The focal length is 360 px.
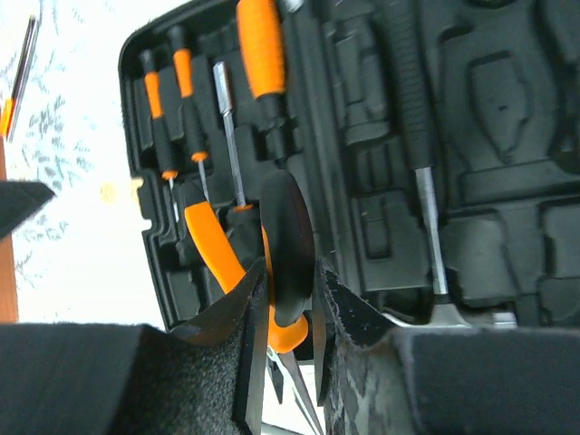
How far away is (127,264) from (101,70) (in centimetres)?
17.6

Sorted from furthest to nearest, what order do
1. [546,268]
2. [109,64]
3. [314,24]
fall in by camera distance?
[109,64], [314,24], [546,268]

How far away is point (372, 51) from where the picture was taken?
0.694ft

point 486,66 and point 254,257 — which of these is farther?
point 254,257

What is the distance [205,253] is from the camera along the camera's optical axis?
0.625 feet

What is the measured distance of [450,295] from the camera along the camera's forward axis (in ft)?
0.68

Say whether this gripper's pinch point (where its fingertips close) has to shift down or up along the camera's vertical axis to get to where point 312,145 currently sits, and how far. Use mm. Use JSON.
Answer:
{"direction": "up", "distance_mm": 66}

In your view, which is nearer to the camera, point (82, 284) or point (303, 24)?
point (303, 24)

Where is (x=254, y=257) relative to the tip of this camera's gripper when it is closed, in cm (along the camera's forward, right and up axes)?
(9.4, -2.6, -0.6)

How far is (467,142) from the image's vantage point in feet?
0.67

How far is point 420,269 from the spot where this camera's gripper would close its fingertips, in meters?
0.10

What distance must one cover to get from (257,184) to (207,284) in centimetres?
8.9

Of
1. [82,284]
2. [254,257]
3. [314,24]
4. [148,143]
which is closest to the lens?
[314,24]

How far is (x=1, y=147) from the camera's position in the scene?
0.37 m

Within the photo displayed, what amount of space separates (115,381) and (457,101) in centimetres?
22.1

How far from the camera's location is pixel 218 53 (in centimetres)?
25.1

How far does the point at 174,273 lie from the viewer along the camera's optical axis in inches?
10.91

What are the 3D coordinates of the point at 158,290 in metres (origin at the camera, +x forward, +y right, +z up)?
(0.274, -0.105, -0.053)

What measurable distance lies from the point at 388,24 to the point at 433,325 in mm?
181

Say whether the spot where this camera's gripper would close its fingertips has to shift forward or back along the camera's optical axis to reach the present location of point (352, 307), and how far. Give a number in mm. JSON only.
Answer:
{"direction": "back", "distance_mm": 59}

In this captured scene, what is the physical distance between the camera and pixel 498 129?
0.19m

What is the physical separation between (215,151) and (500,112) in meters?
0.18

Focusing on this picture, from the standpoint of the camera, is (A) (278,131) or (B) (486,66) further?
(A) (278,131)

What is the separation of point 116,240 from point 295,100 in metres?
0.22

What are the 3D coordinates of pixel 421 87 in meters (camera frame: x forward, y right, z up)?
(0.203, 0.074, 0.077)

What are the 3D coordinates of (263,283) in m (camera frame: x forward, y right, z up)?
(0.111, -0.009, -0.019)

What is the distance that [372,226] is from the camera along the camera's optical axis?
21.9cm
